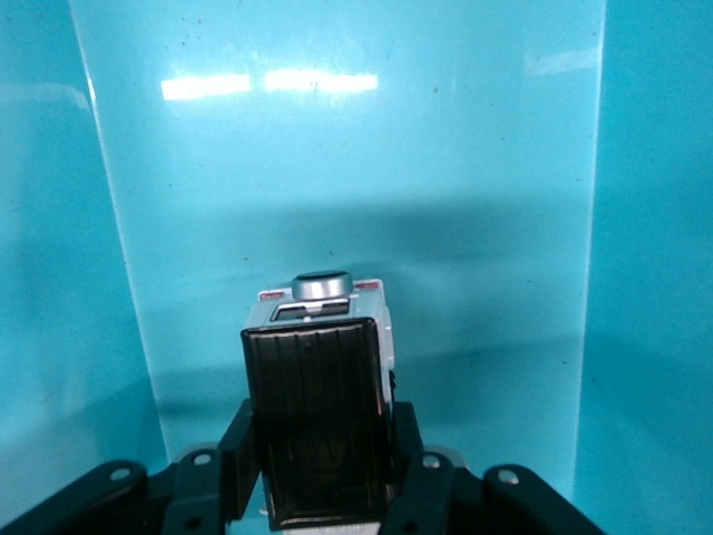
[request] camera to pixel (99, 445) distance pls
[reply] 0.173 m
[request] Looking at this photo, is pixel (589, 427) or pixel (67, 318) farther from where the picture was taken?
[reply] pixel (589, 427)
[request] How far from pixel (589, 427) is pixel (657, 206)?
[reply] 0.120 m
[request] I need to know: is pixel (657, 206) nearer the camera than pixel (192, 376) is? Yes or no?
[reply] yes
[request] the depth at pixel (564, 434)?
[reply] 0.234 m
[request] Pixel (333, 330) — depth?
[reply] 0.137 m
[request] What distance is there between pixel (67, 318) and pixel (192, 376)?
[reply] 0.070 m
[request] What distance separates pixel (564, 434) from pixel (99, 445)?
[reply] 0.227 m
